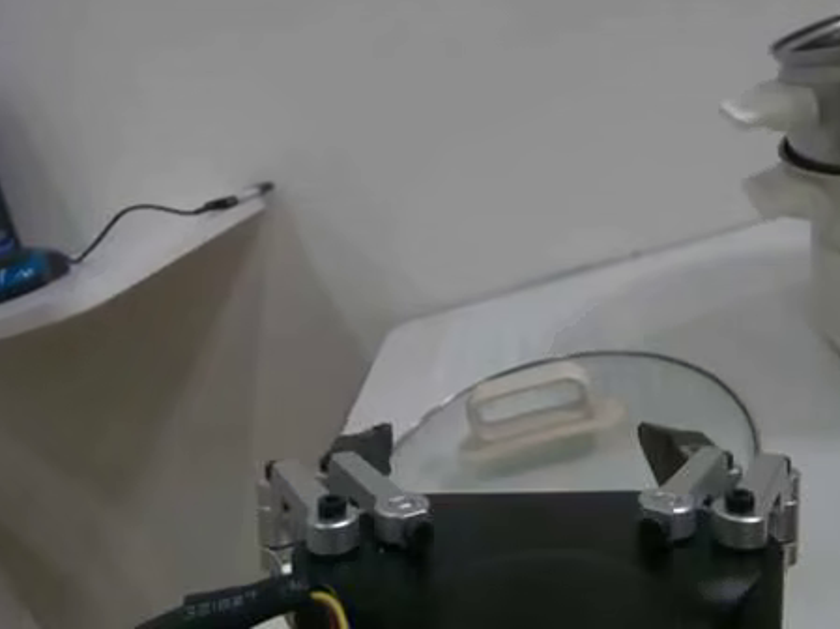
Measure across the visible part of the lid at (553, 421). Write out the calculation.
Real size ~ 26.3 cm
Edge pixels: (419, 424), (748, 419)
Size in pixels = sqrt((748 - 419)**2 + (424 - 419)**2) = 329 px
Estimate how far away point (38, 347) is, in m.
0.858
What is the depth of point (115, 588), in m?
1.001
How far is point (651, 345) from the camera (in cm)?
54.5
